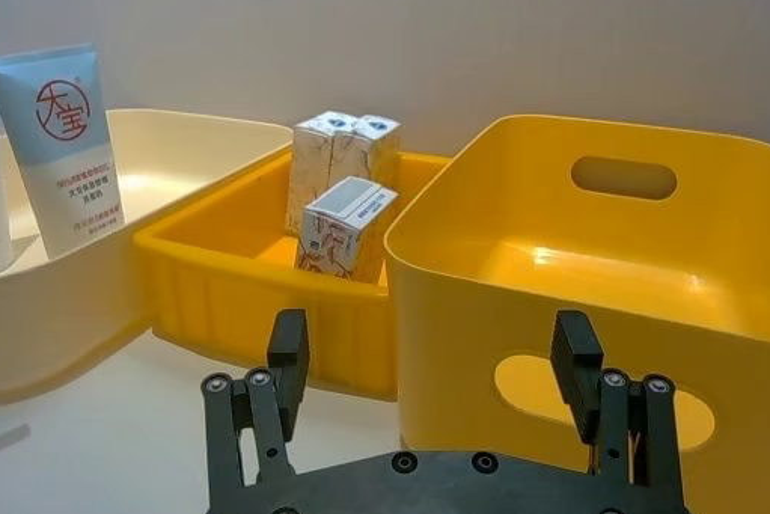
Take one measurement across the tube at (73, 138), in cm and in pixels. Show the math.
Actual size ≈ 6.0 cm
Opposite edges: (17, 159), (107, 127)
Size in pixels = sqrt((107 - 17)^2 + (159 - 127)^2) = 96 px
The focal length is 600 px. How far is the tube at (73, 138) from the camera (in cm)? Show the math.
Depth = focal length * actual size / size in pixels = 600 * 6.0 / 96 = 37.5 cm
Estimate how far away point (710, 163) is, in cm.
45.0
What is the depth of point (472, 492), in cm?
11.2
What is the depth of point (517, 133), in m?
0.482
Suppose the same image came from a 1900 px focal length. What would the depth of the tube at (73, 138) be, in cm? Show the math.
Depth = focal length * actual size / size in pixels = 1900 * 6.0 / 96 = 118.8 cm
